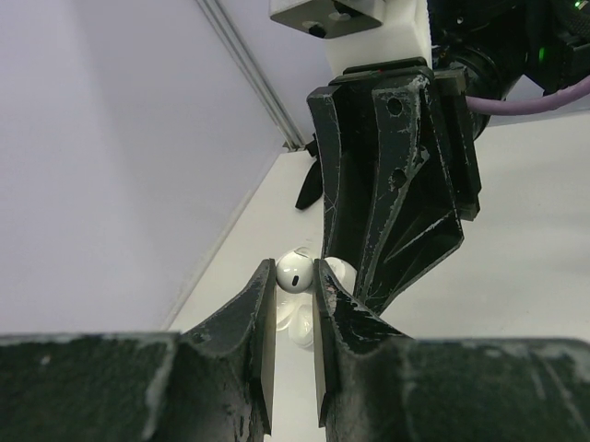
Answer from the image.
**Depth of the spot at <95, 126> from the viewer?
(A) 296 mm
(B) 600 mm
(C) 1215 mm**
B

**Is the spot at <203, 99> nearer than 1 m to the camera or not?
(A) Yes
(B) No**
A

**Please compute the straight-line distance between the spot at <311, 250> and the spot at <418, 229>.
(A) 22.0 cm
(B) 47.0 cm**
B

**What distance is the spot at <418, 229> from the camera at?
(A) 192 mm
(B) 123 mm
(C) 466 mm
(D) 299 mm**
A

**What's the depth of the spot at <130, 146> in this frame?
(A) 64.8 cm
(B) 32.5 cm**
A

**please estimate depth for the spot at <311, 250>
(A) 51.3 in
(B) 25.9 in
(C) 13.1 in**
B

